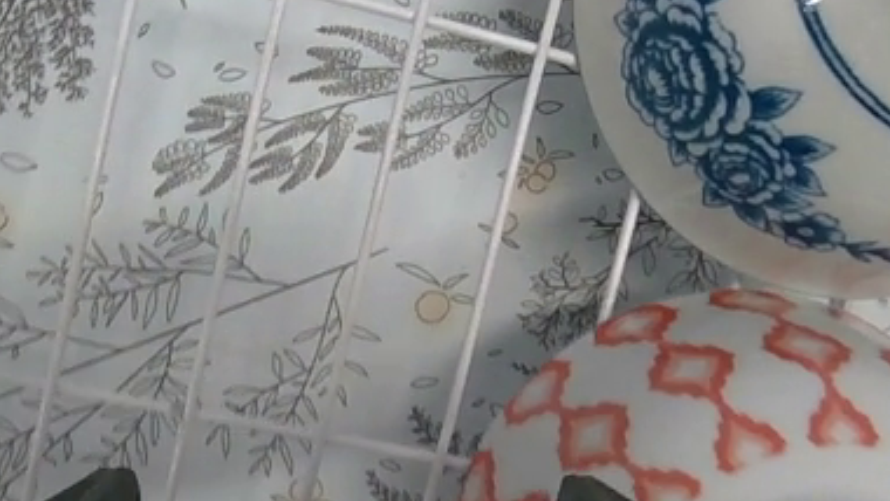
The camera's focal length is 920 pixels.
- Would the horizontal pixel coordinate of the centre be smaller than that of the blue-and-white bowl at (849, 19)?
= yes
- Would the centre of the photo get closer to the blue-and-white bowl at (849, 19) if the blue-and-white bowl at (849, 19) were nudged slightly leftward?
= yes
- Turning the camera which way, right or left, would succeed in moving the pink-patterned bowl at (811, 453) toward the centre of the frame?
= right
- To tow the pink-patterned bowl at (811, 453) closer to the centre of the photo, which side of it should the rope be tied to, right or left?
= left
